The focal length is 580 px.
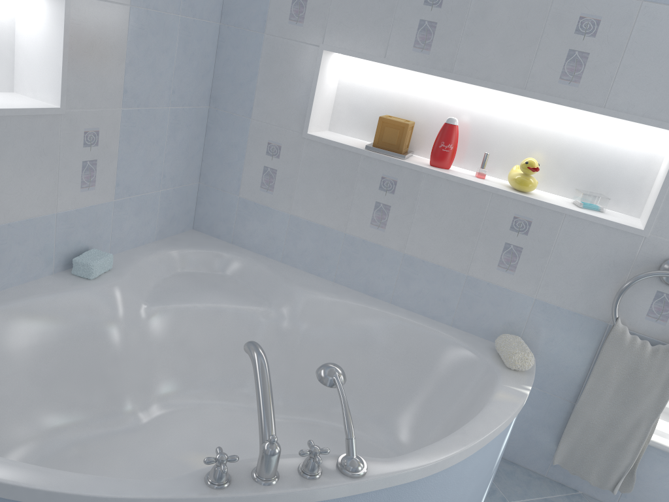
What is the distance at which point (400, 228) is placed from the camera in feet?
7.28

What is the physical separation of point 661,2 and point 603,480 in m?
1.58

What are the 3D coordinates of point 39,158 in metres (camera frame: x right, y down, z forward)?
(-0.89, -0.28, 1.75)

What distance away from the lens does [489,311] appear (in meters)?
2.15

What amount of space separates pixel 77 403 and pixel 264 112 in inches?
50.1

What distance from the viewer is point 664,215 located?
1846mm

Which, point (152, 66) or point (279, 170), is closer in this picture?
point (152, 66)

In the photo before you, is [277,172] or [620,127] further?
[277,172]

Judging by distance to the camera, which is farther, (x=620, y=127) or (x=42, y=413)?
(x=620, y=127)

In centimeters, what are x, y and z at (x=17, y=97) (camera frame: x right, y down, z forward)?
(-96, -47, 176)

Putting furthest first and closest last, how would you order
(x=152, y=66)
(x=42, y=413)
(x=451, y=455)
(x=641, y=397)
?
(x=152, y=66) → (x=641, y=397) → (x=42, y=413) → (x=451, y=455)

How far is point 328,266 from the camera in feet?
7.82

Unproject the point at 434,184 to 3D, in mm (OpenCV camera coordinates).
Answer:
(365, -243, 2125)

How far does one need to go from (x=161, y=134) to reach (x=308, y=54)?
0.64m

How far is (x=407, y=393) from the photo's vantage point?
2.18m

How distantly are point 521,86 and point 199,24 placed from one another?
1.22 meters

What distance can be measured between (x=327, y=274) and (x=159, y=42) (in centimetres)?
108

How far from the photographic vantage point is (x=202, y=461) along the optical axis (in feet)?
6.17

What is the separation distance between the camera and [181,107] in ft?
7.47

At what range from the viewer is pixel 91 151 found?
1.93 m

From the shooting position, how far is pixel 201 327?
7.10 ft

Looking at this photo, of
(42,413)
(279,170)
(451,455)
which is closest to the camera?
(451,455)

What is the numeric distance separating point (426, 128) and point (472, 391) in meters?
1.01
